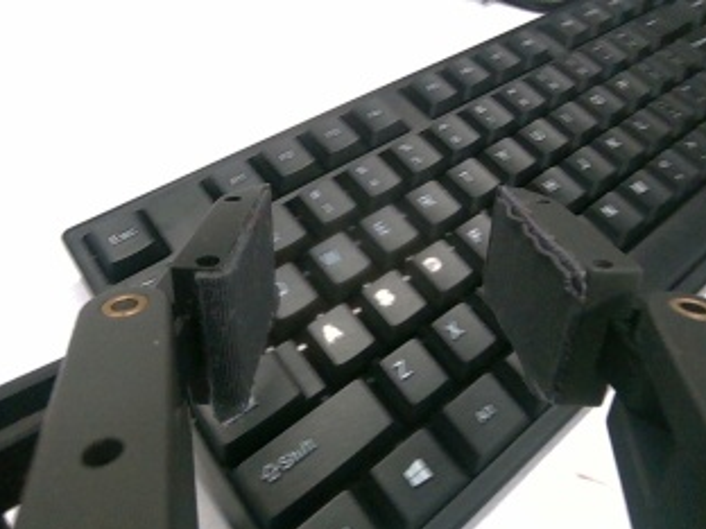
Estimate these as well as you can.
More than 4 cm wide: is that true of the Shift key located at column 290, row 478? Yes or no?
No.
Estimate the physical length of the Shift key located at column 290, row 478 from the picture. [cm]
3.8
Of the keyboard and the Shift key located at column 290, row 478, which has the smaller depth?
Shift key
